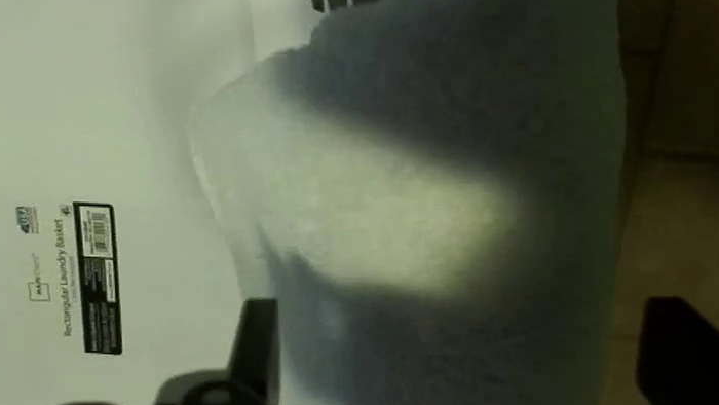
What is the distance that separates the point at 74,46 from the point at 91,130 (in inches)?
1.89

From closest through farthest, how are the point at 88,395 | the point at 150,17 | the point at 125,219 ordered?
the point at 150,17
the point at 125,219
the point at 88,395

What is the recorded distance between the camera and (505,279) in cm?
16.9

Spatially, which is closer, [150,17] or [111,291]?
[150,17]

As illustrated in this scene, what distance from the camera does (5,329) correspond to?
47.9 centimetres

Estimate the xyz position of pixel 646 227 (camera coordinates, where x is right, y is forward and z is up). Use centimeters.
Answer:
(44.6, 119.6, -4.0)

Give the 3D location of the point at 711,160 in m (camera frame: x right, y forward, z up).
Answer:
(0.526, 1.161, 0.061)

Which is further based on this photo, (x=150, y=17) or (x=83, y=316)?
(x=83, y=316)

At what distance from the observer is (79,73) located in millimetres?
426

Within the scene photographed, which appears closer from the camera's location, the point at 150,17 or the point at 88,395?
the point at 150,17

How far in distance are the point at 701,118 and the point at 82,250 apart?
0.969 m

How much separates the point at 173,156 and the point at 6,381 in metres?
0.201

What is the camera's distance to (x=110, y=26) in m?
0.417

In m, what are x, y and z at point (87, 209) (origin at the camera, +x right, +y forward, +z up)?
(-0.166, 0.453, -0.004)

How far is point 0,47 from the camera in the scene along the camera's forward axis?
0.421 meters

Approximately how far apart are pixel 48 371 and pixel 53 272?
0.073 m

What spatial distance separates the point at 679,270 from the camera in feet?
3.998

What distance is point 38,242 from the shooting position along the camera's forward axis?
46.0 cm

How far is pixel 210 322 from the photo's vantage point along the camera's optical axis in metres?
0.474

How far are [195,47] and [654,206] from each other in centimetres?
94.4

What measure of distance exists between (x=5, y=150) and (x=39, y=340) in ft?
0.421

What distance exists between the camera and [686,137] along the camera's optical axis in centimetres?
115.1

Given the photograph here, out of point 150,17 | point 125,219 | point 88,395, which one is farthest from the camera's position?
point 88,395
